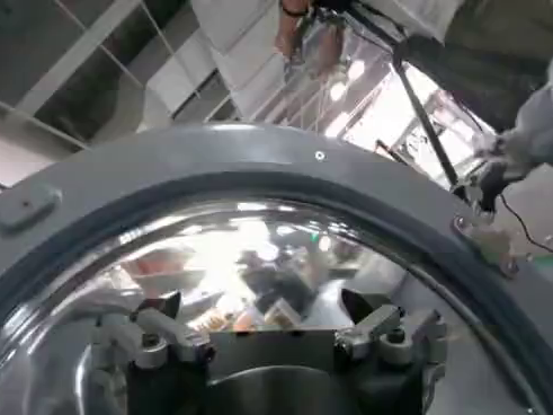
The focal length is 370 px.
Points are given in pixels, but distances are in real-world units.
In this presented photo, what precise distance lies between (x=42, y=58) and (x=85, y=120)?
120.2 cm

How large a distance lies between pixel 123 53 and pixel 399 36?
168.19 inches

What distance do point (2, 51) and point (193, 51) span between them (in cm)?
218.8

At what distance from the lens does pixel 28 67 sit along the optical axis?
11.459ft

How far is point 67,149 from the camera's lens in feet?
14.592

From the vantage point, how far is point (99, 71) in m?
4.430

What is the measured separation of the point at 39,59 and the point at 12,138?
83.5 centimetres

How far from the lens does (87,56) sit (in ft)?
12.264

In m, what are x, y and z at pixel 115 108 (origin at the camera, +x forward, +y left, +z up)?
(4.624, 2.068, 1.264)

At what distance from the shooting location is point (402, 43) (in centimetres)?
118.1

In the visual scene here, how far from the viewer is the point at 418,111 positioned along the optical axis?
1.181 m

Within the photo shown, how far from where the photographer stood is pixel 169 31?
4677 millimetres

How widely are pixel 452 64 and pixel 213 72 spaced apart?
5.153 m

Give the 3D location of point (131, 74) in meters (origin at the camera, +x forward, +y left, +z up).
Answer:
(4.638, 1.865, 1.695)

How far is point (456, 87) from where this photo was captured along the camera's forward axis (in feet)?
3.805

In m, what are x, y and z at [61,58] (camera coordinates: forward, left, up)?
(3.494, 2.115, 1.468)

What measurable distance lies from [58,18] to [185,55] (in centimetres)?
162.1

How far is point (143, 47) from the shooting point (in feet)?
15.430
